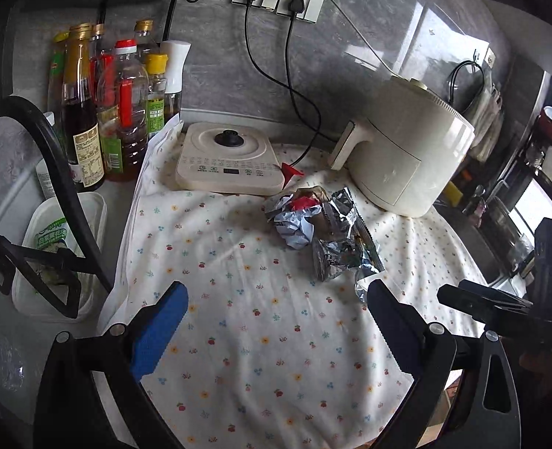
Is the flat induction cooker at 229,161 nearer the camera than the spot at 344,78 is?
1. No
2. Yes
2
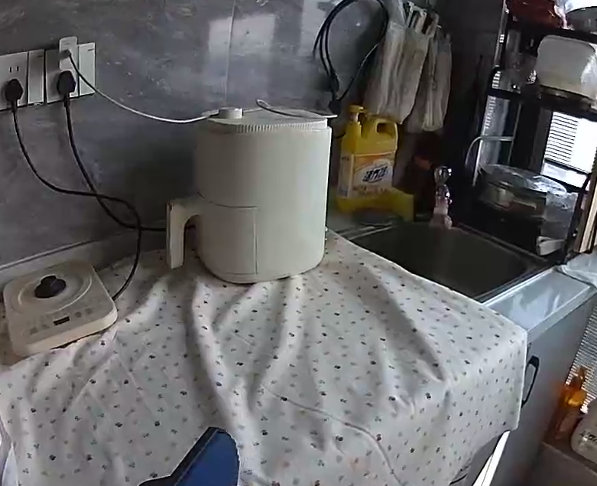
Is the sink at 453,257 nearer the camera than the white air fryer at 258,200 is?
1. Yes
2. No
2
